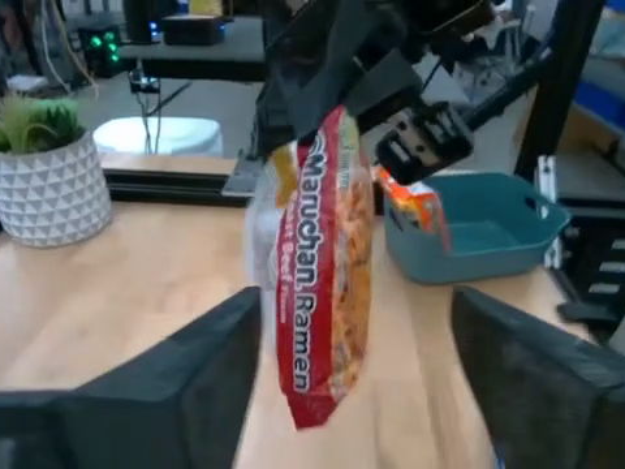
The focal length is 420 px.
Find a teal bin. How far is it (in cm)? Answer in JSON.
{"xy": [504, 235], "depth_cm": 58.7}
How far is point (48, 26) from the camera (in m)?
3.873
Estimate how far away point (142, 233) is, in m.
0.569
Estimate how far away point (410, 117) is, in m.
0.256
